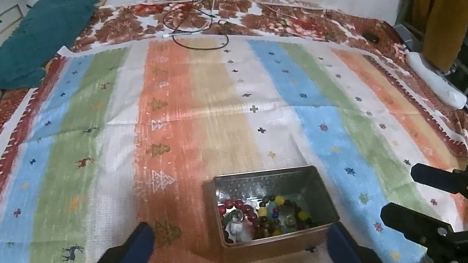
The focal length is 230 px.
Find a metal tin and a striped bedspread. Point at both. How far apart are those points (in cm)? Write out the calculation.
Metal tin: at (304, 182), depth ≈ 32.9 cm
Striped bedspread: at (119, 141), depth ≈ 37.8 cm
Gap in the image plane ≈ 31.8 cm
Depth gap = 37.8 - 32.9 = 4.9 cm
Total distance = √(gap in the image plane² + depth gap²) = √(31.8² + 4.9²) = 32.2 cm
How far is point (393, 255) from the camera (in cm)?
29.1
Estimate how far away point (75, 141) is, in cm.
36.7
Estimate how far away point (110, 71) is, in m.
0.53
